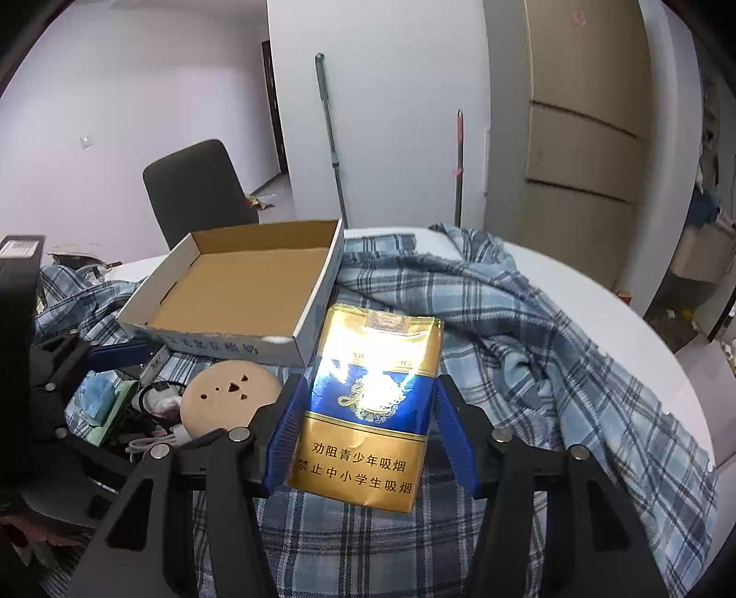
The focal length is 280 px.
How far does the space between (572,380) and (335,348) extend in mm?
158

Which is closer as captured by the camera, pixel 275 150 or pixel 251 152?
pixel 251 152

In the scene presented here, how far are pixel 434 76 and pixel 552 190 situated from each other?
710 mm

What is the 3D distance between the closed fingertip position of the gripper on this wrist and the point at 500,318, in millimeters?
118

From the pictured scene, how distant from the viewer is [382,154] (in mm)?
1162

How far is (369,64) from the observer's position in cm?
87.9

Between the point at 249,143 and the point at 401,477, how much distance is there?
3750mm

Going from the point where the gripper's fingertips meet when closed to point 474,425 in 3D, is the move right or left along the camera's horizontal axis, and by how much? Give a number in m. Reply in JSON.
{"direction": "right", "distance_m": 0.032}

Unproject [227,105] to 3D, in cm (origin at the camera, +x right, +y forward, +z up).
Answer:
(-152.8, 224.3, 222.1)

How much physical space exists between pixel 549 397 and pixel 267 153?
161.88 inches

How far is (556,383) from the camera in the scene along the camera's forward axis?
0.165m

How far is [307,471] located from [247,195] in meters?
3.534

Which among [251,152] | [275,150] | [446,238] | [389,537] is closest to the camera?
[389,537]

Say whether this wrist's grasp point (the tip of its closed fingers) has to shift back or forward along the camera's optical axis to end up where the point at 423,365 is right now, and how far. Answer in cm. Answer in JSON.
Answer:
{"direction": "back", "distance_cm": 2.0}

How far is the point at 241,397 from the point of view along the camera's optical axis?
0.599 feet

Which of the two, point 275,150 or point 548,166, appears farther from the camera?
point 275,150

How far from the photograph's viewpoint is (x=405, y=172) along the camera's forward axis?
1.205m

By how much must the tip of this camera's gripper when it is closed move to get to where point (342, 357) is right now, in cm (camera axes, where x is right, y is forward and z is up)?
(-1.1, -1.5, 1.6)

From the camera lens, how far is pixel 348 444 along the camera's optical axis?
99mm

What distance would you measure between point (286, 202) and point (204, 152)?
221.2cm

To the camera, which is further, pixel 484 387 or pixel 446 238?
pixel 446 238

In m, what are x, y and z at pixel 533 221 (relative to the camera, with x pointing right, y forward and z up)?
(0.547, 0.782, 0.283)

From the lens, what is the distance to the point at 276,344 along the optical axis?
0.665 ft

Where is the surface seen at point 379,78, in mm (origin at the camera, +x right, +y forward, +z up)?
(54, 922, 982)

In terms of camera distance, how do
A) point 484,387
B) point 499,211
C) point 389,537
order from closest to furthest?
point 389,537 < point 484,387 < point 499,211

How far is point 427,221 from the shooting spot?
1.353 m

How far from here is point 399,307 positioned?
261mm
